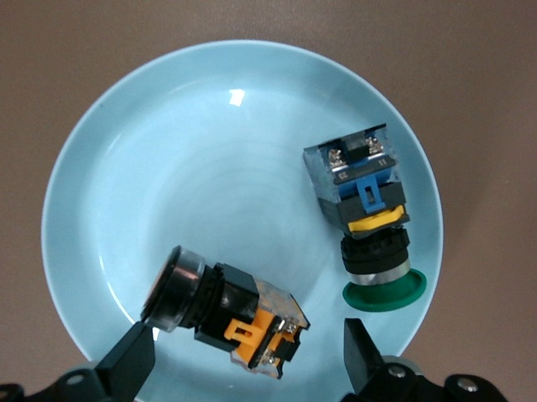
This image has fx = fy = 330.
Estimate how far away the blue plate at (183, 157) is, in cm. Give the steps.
Real span ≈ 18.1 cm
Opposite edges: (43, 221), (441, 221)
Apparent span = 441 - 43 = 398 px
Distance = focal length × real span / apparent span = 330 × 18.1 / 398 = 15.0 cm
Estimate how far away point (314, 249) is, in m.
0.170
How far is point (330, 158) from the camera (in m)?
0.132
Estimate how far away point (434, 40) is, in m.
0.160
